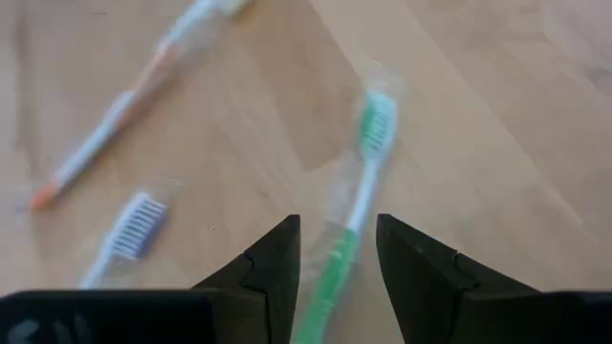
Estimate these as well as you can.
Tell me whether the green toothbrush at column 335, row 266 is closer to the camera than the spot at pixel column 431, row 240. no
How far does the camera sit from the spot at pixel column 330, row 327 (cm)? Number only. 12
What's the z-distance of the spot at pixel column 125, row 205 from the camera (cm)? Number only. 16
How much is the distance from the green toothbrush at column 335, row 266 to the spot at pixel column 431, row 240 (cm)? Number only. 6
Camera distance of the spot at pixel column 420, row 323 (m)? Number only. 0.07
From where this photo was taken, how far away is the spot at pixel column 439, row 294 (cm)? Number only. 6
